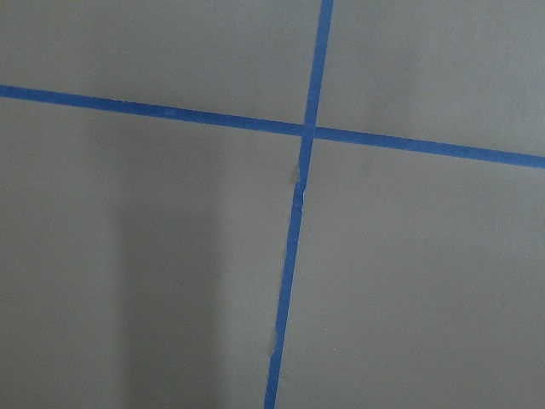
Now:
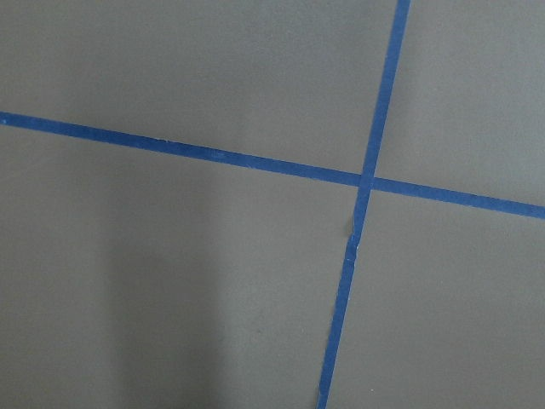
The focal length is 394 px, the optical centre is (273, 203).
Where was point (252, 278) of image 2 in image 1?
[207, 226]
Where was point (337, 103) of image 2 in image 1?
[277, 58]
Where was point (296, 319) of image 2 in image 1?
[251, 264]
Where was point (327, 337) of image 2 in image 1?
[280, 280]
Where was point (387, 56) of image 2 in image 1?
[321, 12]
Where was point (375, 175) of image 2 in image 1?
[317, 124]
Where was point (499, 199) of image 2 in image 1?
[436, 143]
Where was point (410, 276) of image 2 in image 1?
[356, 219]
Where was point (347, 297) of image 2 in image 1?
[297, 241]
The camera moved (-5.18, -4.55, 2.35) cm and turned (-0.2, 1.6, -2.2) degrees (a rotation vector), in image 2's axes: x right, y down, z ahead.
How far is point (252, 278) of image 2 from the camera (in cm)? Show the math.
In image 1: (207, 226)
Lens distortion: small
Without the rotation = (207, 226) rotated by (0.2, -1.6, 2.2) degrees = (195, 222)
Parallax in x = 195 - 252 = -57 px
Pixels from centre = 195 - 273 = -78 px
Depth = (focal length * move right - pixels from centre * move ahead) / parallax = (394 * (-5.18) - (-78) * 2.35) / (-57) = (-2040.92 - (-183.3)) / (-57) = -1857.62 / (-57) = 32.6 cm
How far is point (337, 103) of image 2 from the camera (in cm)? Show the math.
In image 1: (277, 58)
Lens distortion: small
Without the rotation = (277, 58) rotated by (0.2, -1.6, 2.2) degrees = (272, 56)
Parallax in x = 272 - 337 = -65 px
Pixels from centre = 272 - 273 = -1 px
Depth = (focal length * move right - pixels from centre * move ahead) / parallax = (394 * (-5.18) - (-1) * 2.35) / (-65) = (-2040.92 - (-2.35)) / (-65) = -2038.57 / (-65) = 31.4 cm
